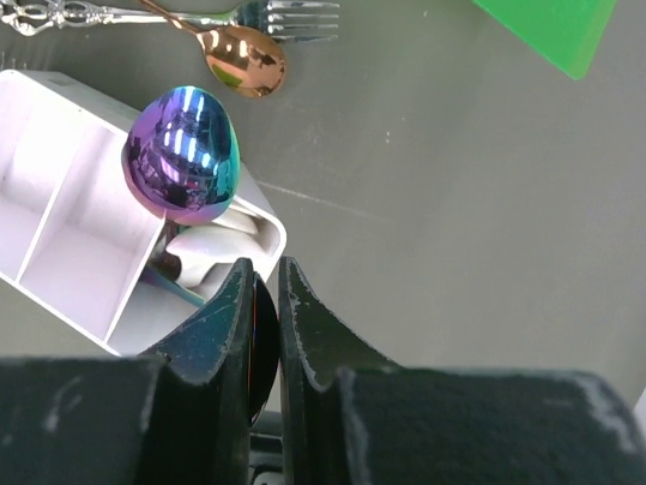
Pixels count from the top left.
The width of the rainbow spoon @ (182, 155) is 4 centimetres.
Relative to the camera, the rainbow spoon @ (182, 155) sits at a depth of 16 centimetres.
